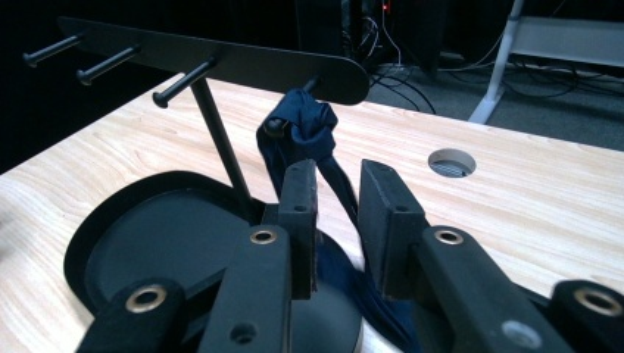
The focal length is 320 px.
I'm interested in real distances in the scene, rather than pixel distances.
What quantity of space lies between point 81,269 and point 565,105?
1.817 meters

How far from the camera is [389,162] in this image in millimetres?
365

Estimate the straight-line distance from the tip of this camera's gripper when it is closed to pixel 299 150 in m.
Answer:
0.025

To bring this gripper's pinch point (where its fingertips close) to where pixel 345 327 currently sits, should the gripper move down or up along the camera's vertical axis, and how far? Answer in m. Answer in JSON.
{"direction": "down", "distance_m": 0.105}

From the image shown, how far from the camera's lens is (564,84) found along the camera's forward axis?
1.542 meters

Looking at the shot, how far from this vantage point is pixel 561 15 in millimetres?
1290

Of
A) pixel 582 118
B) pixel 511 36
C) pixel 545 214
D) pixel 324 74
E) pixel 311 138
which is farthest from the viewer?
pixel 582 118

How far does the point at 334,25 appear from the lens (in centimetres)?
138.6

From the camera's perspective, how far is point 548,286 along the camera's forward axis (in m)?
0.240

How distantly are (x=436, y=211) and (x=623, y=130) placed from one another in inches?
58.83

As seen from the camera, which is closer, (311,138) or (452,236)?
(452,236)

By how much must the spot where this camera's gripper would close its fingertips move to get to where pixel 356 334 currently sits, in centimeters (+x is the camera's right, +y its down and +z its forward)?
(2.1, 9.6, 9.4)

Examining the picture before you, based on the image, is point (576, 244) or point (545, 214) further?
point (545, 214)

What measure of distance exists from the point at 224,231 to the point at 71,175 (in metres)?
0.275

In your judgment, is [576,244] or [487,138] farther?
[487,138]

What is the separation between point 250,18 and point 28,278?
1315mm

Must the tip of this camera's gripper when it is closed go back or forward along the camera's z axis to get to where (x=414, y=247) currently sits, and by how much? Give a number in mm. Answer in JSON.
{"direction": "back", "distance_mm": 37}

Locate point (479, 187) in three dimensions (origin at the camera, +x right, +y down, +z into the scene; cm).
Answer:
(16.8, 1.1, 31.9)

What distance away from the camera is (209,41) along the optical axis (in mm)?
170

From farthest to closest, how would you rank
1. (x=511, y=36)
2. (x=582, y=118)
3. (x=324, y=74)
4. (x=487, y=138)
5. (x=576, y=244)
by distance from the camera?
(x=582, y=118)
(x=511, y=36)
(x=487, y=138)
(x=576, y=244)
(x=324, y=74)

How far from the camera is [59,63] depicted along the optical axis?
31.57 inches

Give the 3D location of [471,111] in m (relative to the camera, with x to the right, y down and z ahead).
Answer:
(0.743, -0.302, 1.477)

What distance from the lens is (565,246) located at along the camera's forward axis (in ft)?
0.857

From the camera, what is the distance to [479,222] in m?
0.290

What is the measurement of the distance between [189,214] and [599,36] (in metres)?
1.510

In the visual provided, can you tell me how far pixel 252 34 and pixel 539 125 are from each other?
1.302 metres

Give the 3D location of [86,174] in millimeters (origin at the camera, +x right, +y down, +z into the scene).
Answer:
(-307, -3, 433)
